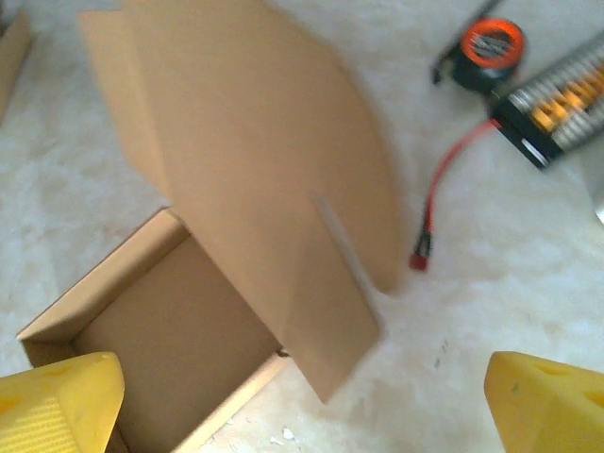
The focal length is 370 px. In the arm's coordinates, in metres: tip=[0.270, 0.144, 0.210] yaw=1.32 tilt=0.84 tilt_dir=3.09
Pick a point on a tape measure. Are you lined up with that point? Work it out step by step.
Tape measure: at (491, 42)
Going straight down, the gripper lands at: (359, 372)
Gap right in the image ≈ 0.125 m
Gap up in the image ≈ 0.253 m
Image right, in the arm's axes = (cos(yaw), sin(yaw)) = (cos(1.32), sin(1.32)) = (0.248, 0.969)
Image up, in the arm's axes = (-sin(yaw), cos(yaw)) = (-0.969, 0.248)
Move = gap right · image right + gap up · image up = 0.125 · (0.248, 0.969) + 0.253 · (-0.969, 0.248) = (-0.214, 0.184) m
Goal = tip + move = (0.270, 0.144) + (-0.214, 0.184) = (0.056, 0.328) m
Length of the move = √((-0.214)² + 0.184²) = 0.282 m
Lined up (within 0.02 m)? 0.282 ≥ 0.02, so no
